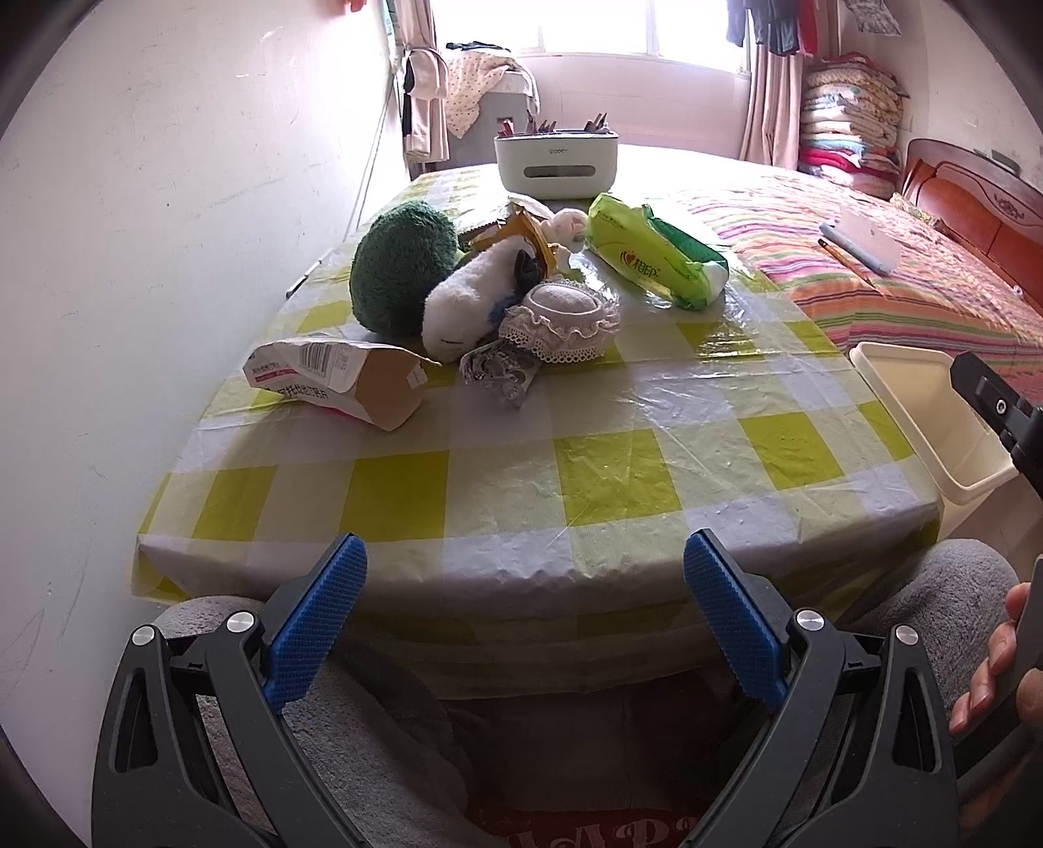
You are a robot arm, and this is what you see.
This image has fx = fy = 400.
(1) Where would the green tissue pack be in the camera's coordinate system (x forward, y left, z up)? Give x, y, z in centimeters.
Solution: 29.9, -10.9, 14.0
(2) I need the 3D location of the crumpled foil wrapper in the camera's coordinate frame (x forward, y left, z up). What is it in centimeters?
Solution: 24.3, 1.5, 3.4
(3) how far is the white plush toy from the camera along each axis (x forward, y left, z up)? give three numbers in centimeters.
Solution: 22.9, 3.5, 7.4
